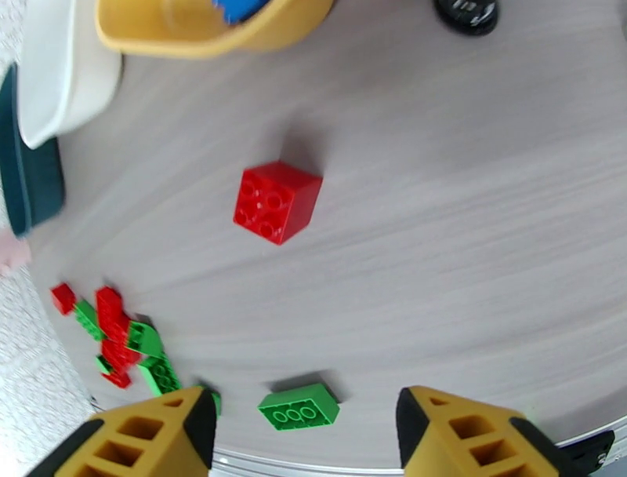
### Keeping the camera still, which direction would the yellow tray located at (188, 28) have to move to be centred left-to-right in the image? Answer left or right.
right

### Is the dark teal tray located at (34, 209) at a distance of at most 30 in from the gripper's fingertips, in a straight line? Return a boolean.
true

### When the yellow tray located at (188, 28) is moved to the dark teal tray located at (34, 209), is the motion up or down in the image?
down

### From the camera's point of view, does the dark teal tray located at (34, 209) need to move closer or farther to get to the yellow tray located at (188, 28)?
closer

